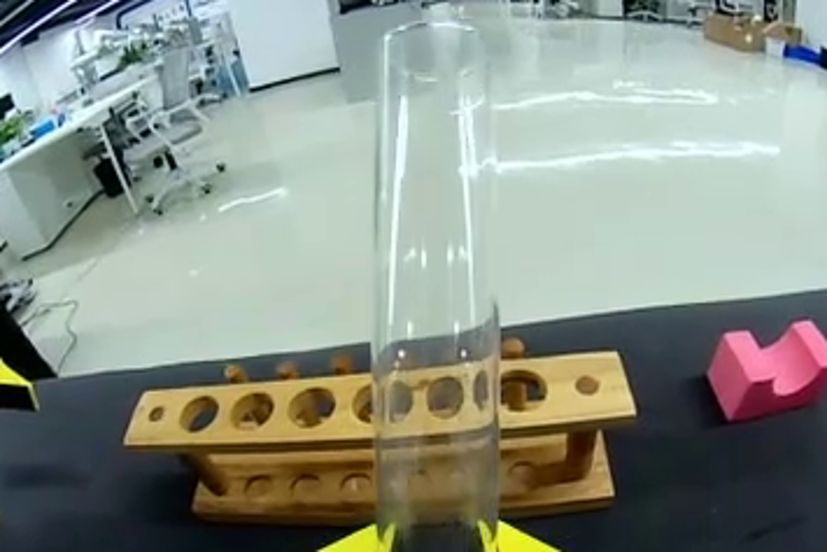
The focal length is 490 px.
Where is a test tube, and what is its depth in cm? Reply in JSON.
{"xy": [439, 306], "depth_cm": 9.7}
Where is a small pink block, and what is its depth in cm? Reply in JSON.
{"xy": [786, 376], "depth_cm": 26.0}
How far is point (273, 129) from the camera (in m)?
3.221
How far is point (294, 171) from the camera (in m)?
2.582
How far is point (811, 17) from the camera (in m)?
3.585
